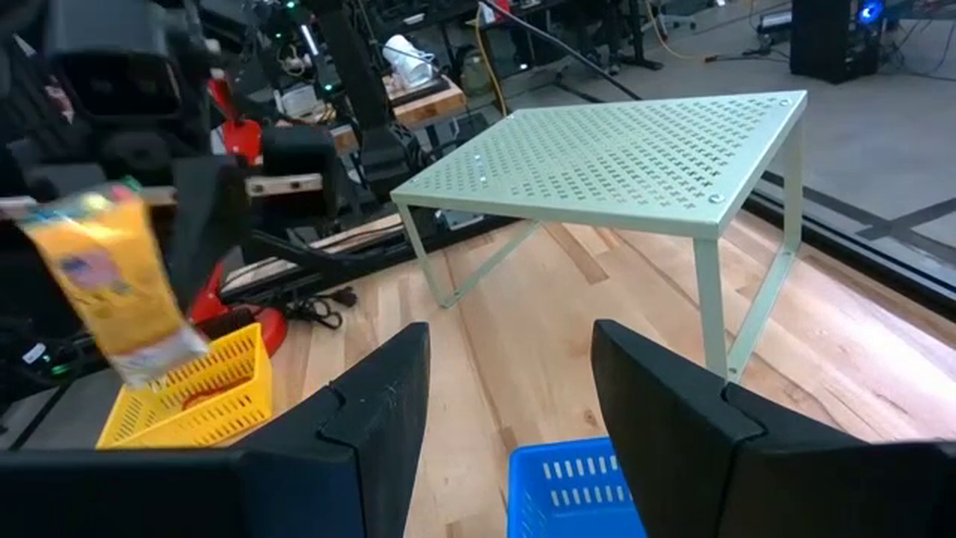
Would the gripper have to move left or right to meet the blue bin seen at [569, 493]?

right

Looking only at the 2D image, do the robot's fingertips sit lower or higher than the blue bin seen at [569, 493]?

higher

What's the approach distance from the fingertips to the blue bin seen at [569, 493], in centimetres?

approx. 14.9 cm

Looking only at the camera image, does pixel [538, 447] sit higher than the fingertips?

no

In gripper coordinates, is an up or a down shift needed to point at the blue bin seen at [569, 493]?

down

